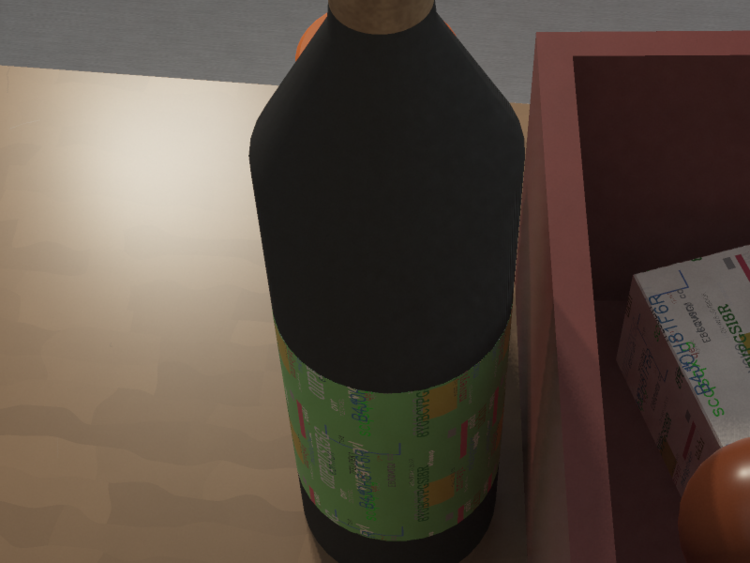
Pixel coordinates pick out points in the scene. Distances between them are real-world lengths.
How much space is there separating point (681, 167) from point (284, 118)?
0.803ft

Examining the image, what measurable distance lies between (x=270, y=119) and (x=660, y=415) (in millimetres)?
271

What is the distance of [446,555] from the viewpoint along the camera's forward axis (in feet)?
1.936

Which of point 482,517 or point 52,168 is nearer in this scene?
point 482,517

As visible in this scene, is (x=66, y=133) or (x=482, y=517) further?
(x=66, y=133)

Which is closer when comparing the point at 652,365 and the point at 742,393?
the point at 742,393

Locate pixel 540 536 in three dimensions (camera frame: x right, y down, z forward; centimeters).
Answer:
(6.4, 9.8, 53.3)

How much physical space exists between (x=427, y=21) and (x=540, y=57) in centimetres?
17.2

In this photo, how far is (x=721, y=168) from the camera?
600mm

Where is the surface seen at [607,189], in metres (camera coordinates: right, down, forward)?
(0.103, -0.041, 0.613)

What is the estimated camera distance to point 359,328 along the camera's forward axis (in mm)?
446

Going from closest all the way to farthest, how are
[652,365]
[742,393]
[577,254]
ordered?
[577,254] → [742,393] → [652,365]

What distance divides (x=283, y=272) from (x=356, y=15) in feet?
0.336

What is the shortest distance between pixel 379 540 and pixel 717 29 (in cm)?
164.3

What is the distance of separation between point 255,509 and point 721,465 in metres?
0.223

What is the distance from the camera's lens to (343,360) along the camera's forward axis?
0.464m

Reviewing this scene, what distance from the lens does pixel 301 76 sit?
40.8 centimetres

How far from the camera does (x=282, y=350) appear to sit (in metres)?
0.499

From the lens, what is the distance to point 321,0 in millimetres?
2120

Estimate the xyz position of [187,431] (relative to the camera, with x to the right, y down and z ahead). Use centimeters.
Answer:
(-8.8, 7.0, 64.8)

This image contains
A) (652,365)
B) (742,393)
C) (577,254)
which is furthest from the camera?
(652,365)

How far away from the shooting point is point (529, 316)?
594 mm

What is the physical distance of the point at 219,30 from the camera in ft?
6.847
